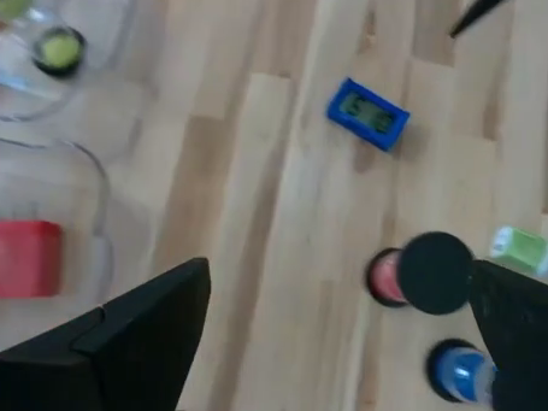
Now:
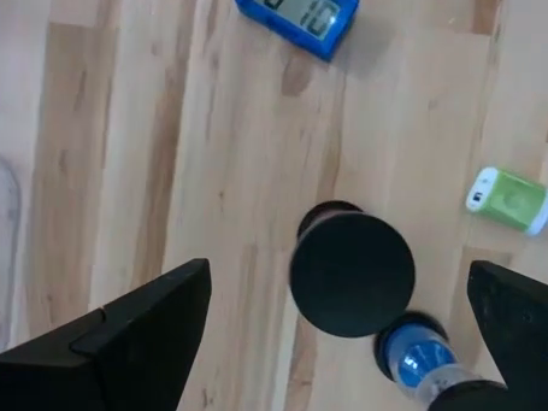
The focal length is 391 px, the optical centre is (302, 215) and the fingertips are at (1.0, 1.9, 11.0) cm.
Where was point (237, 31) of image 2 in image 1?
[323, 130]
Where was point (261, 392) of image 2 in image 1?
[332, 410]
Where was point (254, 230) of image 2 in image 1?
[331, 269]
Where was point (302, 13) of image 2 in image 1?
[371, 119]
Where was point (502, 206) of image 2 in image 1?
[517, 253]
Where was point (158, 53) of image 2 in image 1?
[266, 139]
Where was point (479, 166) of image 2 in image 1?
[497, 228]
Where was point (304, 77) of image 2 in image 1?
[369, 161]
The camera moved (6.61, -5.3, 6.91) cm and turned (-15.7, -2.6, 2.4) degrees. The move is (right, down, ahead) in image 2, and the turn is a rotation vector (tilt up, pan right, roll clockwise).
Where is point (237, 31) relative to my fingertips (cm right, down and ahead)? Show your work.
Same point in image 1: (323, 130)
Lens distortion: small
With the camera's turn undone = (323, 130) rotated by (15.7, 2.6, -2.4) degrees = (338, 6)
Parallax in x = 338 - 237 = 101 px
Pixels from centre = 338 - 302 = 36 px
Depth = (focal length * move right - pixels from centre * move ahead) / parallax = (391 * 6.61 - 36 * 6.91) / 101 = (2584.51 - 248.76) / 101 = 2335.75 / 101 = 23.1 cm
Right of the camera = (x - centre x) * depth / focal length = (237 - 302) * 23.1 / 391 = -3.8 cm
Down from the camera = (y - centre y) * depth / focal length = (31 - 215) * 23.1 / 391 = -10.9 cm
From the fingertips = (right, down, depth) - fingertips = (-3.8, -10.9, 23.1) - (1.0, 1.9, 11.0) = (-4.8, -12.8, 12.1) cm
Between the fingers? no
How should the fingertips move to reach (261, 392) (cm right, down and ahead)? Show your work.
Same point in image 1: (332, 410)
Lens distortion: small
With the camera's turn undone = (332, 410) rotated by (15.7, 2.6, -2.4) degrees = (352, 289)
Parallax in y = 289 - 392 = -103 px
Pixels from centre = 289 - 215 = 74 px
Depth = (focal length * move down - pixels from centre * move ahead) / parallax = (391 * (-5.3) - 74 * 6.91) / (-103) = (-2072.3 - 511.34) / (-103) = -2583.64 / (-103) = 25.1 cm
Right of the camera = (x - centre x) * depth / focal length = (261 - 302) * 25.1 / 391 = -2.6 cm
Down from the camera = (y - centre y) * depth / focal length = (392 - 215) * 25.1 / 391 = 11.4 cm
From the fingertips = (right, down, depth) - fingertips = (-2.6, 11.4, 25.1) - (1.0, 1.9, 11.0) = (-3.6, 9.5, 14.1) cm
Between the fingers? no
